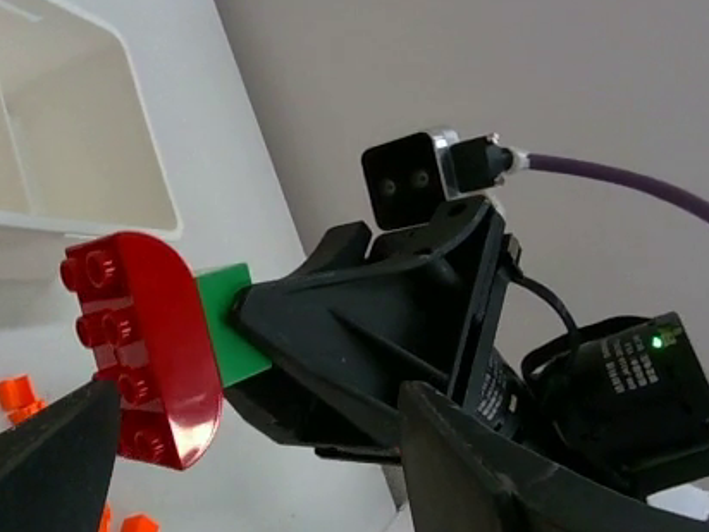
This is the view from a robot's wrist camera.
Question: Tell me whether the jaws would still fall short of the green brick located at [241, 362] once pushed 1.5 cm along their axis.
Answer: Yes.

